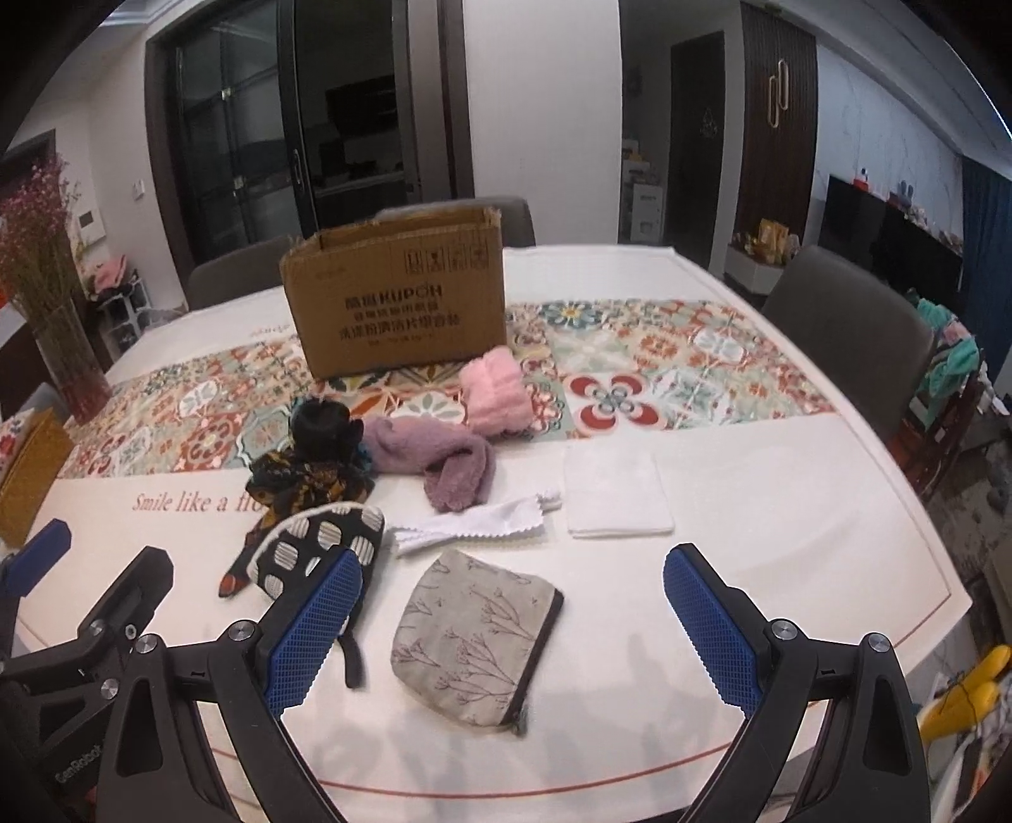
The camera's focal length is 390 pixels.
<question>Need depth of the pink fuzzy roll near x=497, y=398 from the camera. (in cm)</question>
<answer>around 32 cm</answer>
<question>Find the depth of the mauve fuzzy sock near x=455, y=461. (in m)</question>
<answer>around 0.29 m</answer>
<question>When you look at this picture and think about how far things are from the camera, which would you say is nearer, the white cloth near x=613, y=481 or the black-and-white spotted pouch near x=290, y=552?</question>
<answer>the black-and-white spotted pouch</answer>
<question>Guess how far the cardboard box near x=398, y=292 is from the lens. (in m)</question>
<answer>around 0.37 m</answer>
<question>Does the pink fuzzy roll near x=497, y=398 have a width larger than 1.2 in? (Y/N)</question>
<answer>Y</answer>
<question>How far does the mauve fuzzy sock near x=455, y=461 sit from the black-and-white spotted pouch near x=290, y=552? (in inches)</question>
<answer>around 5 in</answer>
